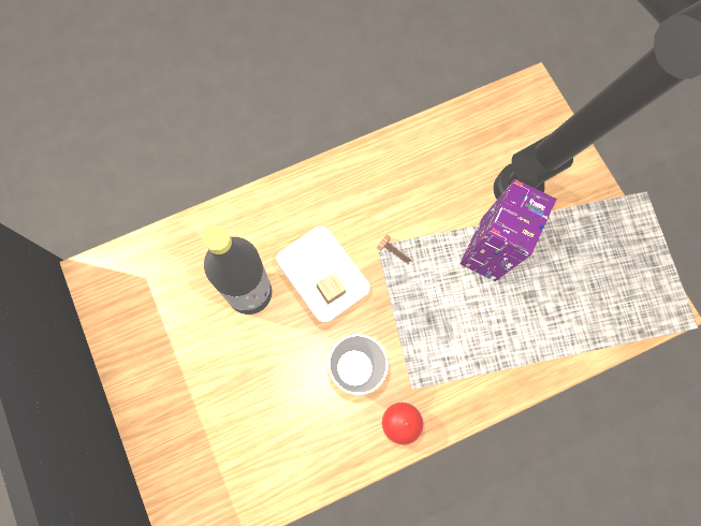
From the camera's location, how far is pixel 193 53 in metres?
1.851

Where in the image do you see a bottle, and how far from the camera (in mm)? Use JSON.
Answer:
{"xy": [236, 271], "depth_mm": 698}

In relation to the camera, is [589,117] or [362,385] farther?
[362,385]

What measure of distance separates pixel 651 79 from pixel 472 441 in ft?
3.954

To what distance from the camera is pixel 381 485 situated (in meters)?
1.531

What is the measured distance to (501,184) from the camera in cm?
95.1

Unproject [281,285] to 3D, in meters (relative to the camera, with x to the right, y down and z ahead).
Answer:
(-0.116, 0.037, 0.921)

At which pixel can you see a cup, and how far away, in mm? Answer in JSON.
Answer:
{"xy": [358, 364], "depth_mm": 890}

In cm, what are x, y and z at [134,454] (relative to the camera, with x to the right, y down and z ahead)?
(-33.6, 29.8, 84.0)

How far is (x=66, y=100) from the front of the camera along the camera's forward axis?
1783 millimetres

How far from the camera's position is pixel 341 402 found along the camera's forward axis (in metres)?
0.878

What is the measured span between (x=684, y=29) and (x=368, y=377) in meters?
0.602

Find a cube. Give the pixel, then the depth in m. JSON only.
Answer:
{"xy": [331, 288], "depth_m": 0.767}

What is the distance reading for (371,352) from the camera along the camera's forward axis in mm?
865

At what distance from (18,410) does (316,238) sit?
0.435 m

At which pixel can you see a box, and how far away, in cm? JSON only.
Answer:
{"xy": [508, 231], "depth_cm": 78.7}

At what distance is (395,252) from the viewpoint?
0.926 m

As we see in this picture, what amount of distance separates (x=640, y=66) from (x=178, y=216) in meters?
0.701

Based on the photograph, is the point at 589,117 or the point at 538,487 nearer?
the point at 589,117

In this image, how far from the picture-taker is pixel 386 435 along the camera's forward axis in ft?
2.736
